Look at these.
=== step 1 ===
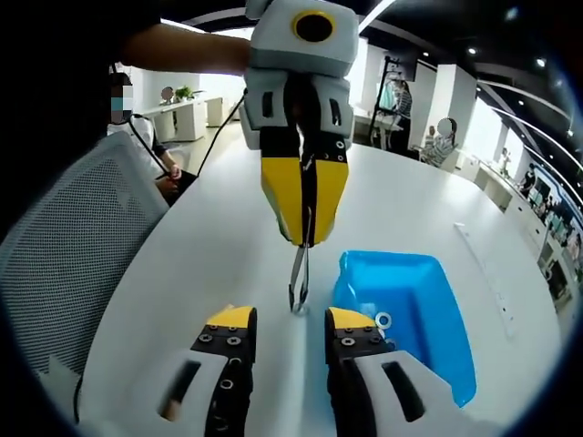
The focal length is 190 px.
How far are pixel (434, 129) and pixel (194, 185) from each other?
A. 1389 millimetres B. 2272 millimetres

B

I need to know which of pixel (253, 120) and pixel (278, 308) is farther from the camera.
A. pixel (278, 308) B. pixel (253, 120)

A

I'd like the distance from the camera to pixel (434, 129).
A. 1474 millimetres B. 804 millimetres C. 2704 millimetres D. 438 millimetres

A

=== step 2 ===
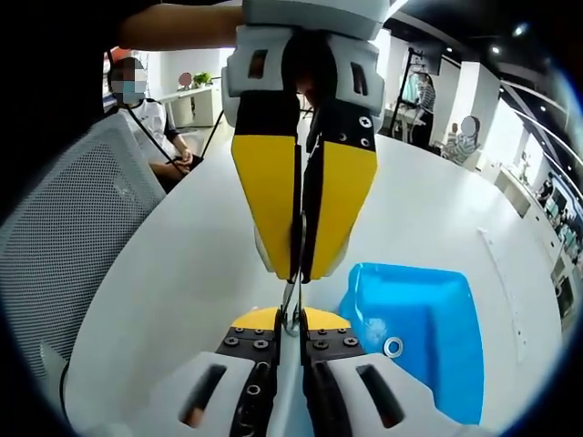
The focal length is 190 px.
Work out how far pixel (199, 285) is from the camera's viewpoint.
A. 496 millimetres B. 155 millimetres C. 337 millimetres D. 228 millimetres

B

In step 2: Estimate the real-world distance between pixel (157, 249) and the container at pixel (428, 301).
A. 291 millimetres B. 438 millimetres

A

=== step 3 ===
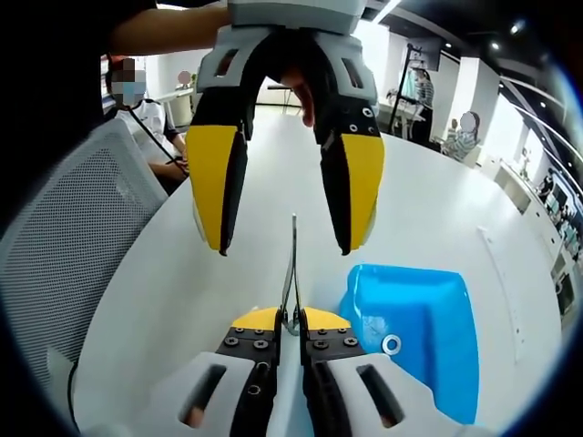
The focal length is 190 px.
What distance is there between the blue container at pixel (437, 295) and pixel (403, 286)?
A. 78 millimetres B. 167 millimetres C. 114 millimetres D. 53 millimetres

D

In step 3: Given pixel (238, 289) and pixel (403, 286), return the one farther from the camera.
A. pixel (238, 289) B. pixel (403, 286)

A

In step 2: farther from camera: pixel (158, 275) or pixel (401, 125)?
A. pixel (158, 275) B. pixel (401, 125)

B

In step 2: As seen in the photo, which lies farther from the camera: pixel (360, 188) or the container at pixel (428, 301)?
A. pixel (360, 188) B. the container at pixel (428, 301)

B

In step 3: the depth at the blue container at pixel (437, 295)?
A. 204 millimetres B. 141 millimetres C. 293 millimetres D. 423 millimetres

B

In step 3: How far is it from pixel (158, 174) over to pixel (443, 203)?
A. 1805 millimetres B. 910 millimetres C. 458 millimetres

B

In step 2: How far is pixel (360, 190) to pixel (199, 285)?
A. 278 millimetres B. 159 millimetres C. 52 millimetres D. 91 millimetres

B

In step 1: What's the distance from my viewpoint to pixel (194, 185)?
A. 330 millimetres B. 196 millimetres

A

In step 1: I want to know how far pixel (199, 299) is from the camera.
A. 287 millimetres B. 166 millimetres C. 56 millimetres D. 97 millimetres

B

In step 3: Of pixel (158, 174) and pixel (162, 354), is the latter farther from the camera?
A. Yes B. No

B

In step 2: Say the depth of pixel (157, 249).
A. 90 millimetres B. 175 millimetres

B

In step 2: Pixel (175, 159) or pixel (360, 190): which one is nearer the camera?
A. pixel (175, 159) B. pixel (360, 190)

B

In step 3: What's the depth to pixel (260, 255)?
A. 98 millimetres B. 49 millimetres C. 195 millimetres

C

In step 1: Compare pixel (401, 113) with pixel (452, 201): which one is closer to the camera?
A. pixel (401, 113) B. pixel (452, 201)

B

